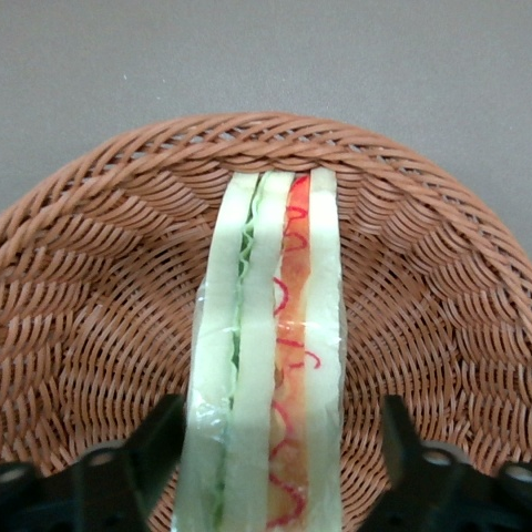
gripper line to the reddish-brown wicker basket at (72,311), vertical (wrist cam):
up 2 cm
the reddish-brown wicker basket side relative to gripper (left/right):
left
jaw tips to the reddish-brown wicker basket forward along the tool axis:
6 cm
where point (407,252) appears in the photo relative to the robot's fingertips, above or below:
above
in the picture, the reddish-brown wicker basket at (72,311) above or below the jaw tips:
above
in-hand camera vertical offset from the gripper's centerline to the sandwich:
up 3 cm
